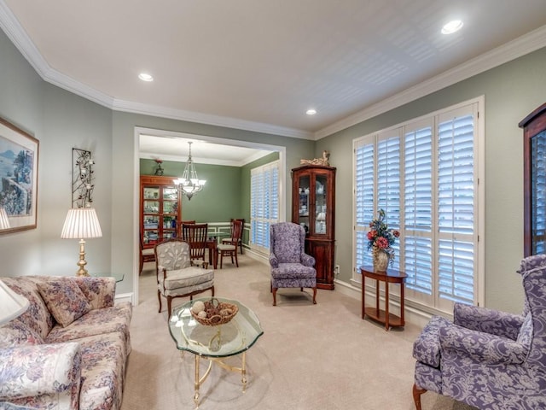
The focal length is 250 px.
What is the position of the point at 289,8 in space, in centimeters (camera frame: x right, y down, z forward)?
(12, -143, 183)

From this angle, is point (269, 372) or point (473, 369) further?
point (269, 372)

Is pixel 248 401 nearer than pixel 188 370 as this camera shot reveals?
Yes

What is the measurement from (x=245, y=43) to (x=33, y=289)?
2.58m

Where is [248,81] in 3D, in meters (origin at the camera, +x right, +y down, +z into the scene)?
(-0.28, -1.42, 2.90)

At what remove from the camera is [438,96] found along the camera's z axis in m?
2.84

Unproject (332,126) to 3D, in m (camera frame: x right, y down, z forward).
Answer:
(1.05, -1.39, 4.46)

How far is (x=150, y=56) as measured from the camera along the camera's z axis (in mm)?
2426

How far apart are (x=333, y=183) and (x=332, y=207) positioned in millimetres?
435

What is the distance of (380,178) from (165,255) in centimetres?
324

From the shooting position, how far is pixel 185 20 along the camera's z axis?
1965mm

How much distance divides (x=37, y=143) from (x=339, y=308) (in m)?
3.99

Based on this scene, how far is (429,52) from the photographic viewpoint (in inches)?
92.5

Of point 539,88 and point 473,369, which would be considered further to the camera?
point 539,88

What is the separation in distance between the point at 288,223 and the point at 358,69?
2491 millimetres

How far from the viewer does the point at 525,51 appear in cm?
217

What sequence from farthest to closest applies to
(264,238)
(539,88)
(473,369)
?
(264,238)
(539,88)
(473,369)

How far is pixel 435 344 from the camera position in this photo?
1574mm

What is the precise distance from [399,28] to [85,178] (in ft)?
12.1

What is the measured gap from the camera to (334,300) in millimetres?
3822

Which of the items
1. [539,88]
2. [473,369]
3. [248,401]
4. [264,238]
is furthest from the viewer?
[264,238]

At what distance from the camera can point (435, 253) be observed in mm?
2812

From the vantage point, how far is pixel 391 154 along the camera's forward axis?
11.0 ft
